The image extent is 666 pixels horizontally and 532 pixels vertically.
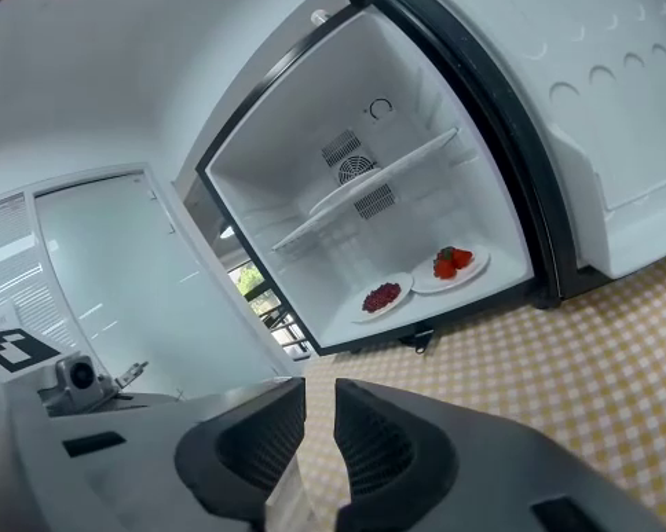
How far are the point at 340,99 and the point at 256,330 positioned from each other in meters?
1.570

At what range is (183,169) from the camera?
1.387 m

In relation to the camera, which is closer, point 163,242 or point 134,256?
point 134,256

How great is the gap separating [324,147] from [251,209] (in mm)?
232

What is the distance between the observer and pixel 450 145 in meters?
0.287

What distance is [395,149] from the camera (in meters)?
0.413

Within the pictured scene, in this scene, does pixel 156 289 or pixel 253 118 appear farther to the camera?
pixel 156 289

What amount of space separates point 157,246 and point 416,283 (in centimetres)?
167.8

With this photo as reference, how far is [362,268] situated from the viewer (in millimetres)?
542

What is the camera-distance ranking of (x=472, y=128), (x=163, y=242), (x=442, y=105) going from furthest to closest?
(x=163, y=242), (x=442, y=105), (x=472, y=128)

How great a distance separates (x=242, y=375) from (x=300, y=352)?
68.9cm

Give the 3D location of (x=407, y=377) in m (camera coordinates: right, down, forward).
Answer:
(0.116, 0.168, 0.284)

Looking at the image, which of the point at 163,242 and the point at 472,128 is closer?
the point at 472,128

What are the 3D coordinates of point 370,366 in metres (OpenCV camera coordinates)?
(0.072, 0.186, 0.358)

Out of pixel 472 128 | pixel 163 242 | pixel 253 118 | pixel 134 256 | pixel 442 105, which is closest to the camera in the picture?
pixel 472 128

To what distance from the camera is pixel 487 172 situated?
0.218 meters

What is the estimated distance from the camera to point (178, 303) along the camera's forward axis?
1.219 meters

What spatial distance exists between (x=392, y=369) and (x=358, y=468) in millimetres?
277

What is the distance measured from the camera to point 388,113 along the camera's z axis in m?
0.388

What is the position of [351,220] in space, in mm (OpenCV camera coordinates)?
(46, -113, 510)

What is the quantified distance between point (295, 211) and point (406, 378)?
1.464ft

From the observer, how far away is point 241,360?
141.3cm

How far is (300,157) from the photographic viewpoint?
1.595ft
